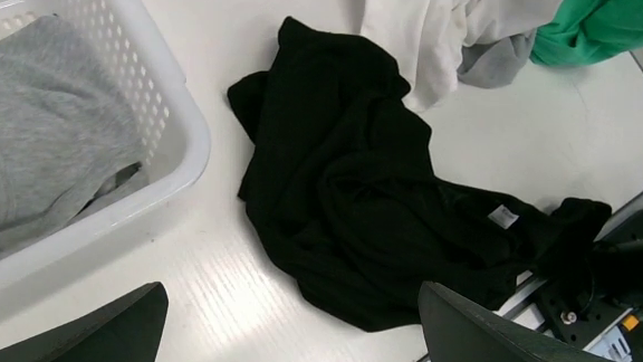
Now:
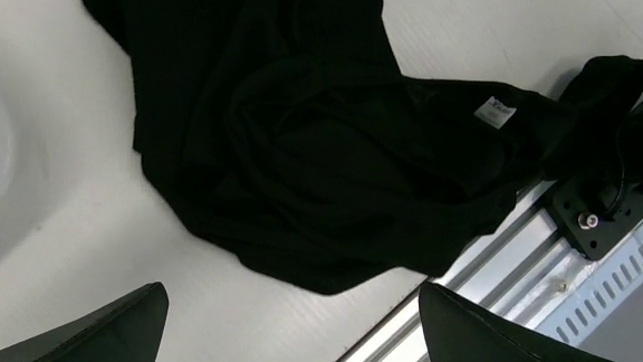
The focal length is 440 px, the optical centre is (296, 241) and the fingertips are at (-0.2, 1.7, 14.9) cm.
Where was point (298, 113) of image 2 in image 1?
[368, 190]
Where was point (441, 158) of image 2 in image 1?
[465, 239]
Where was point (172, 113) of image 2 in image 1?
[278, 174]
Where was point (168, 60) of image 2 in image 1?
[283, 139]
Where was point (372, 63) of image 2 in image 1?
[420, 167]
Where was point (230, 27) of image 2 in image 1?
[330, 125]
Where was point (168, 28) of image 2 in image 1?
[289, 118]
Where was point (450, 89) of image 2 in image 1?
[471, 196]
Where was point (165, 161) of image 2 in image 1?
[263, 207]
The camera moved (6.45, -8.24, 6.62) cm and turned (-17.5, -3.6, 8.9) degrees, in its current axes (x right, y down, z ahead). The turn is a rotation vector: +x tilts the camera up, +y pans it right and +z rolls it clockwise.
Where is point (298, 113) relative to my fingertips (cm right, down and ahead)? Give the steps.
In image 1: (368, 190)
Lens distortion: small
Corrected for the turn = (368, 190) rotated by (17.5, 3.6, -8.9) degrees = (384, 28)
Disparity in x = 384 - 298 = 86 px
Pixels from centre = 384 - 296 = 88 px
Depth = (focal length × move right - pixels from centre × move ahead) / disparity = (440 × 6.45 - 88 × 6.62) / 86 = (2838 - 582.56) / 86 = 2255.44 / 86 = 26.2 cm
Right of the camera = (x - centre x) × depth / focal length = (298 - 296) × 26.2 / 440 = 0.1 cm
Down from the camera = (y - centre y) × depth / focal length = (113 - 241) × 26.2 / 440 = -7.6 cm
From the fingertips = (right, down, depth) - fingertips = (0.1, -7.6, 26.2) - (-0.2, 1.7, 14.9) = (0.3, -9.3, 11.3) cm
Between the fingers? no
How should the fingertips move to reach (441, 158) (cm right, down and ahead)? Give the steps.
In image 1: (465, 239)
Lens distortion: small
Corrected for the turn = (465, 239) rotated by (17.5, 3.6, -8.9) degrees = (495, 67)
Disparity in y = 67 - 158 = -91 px
Pixels from centre = 67 - 241 = -174 px
Depth = (focal length × move down - pixels from centre × move ahead) / disparity = (440 × (-8.24) - (-174) × 6.62) / (-91) = (-3625.6 - (-1151.88)) / (-91) = -2473.72 / (-91) = 27.2 cm
Right of the camera = (x - centre x) × depth / focal length = (441 - 296) × 27.2 / 440 = 9.0 cm
Down from the camera = (y - centre y) × depth / focal length = (158 - 241) × 27.2 / 440 = -5.1 cm
From the fingertips = (right, down, depth) - fingertips = (9.0, -5.1, 27.2) - (-0.2, 1.7, 14.9) = (9.2, -6.8, 12.3) cm
Between the fingers? no
